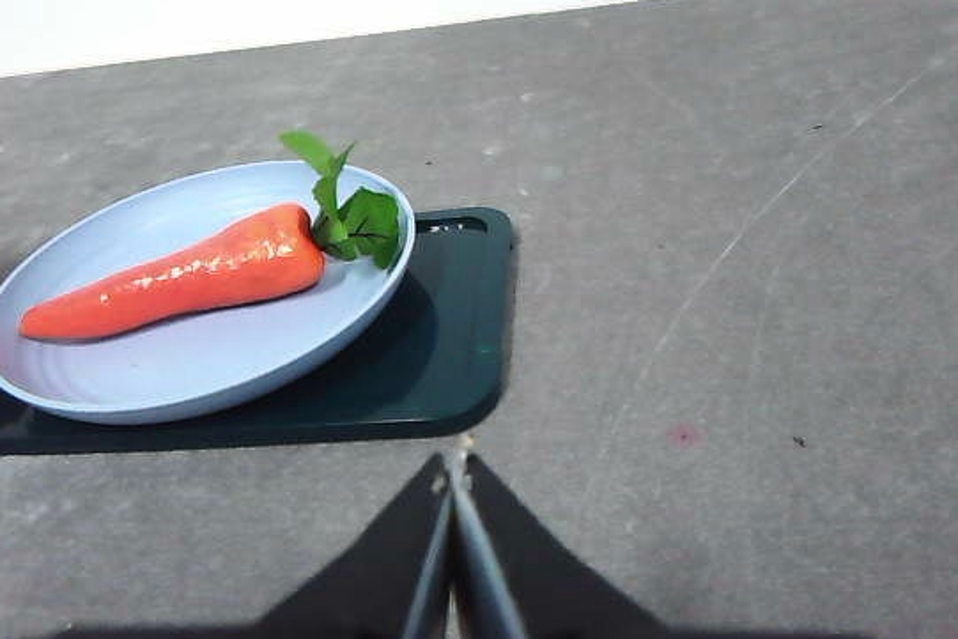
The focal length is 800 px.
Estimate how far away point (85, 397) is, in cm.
33.5
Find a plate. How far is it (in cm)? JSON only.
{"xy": [209, 361], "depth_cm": 34.4}
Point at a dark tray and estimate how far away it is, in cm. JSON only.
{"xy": [422, 374], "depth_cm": 32.1}
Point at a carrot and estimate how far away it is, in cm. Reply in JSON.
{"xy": [264, 259], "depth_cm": 35.5}
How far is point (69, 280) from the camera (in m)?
0.397
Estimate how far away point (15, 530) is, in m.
0.294
